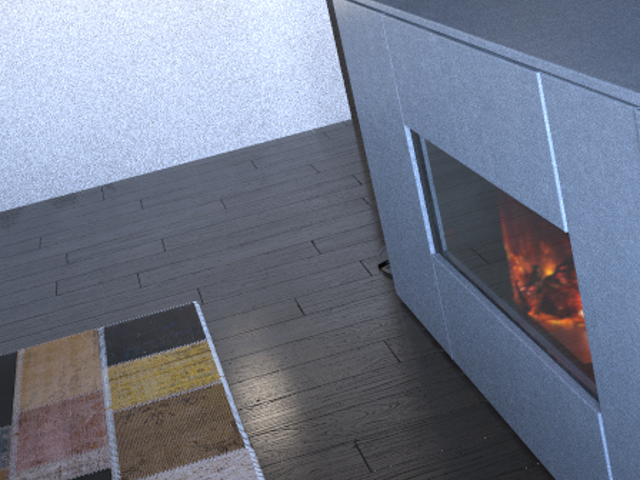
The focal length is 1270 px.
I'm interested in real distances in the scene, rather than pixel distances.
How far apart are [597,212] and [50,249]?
307 centimetres

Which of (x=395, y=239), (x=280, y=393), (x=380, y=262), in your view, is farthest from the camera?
(x=380, y=262)

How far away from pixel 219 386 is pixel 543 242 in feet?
3.92

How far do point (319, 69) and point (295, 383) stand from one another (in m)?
2.55

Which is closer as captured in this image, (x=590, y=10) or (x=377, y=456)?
(x=590, y=10)

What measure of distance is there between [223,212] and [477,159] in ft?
7.63

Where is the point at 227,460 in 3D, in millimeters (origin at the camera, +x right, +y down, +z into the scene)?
(-193, 459, 2675)

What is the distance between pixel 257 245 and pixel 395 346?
1067 mm

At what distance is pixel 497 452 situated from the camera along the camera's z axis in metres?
2.49

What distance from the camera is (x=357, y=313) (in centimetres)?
331

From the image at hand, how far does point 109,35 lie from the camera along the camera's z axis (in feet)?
16.7

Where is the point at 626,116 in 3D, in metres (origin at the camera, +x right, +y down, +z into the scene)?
(0.37, -0.15, 1.55)

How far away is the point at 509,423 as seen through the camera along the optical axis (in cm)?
254

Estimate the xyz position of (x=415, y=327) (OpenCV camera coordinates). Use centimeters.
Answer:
(23, 21, 314)

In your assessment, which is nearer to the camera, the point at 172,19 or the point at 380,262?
the point at 380,262

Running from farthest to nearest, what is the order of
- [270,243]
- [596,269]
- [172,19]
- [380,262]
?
[172,19]
[270,243]
[380,262]
[596,269]

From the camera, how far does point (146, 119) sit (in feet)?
17.1

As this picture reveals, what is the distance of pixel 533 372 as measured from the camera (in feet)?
7.44

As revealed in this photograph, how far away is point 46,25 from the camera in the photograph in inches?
198

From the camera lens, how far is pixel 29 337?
368 cm

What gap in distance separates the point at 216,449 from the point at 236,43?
2780 mm

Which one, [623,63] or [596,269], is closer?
[623,63]

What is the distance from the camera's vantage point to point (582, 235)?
6.01 feet
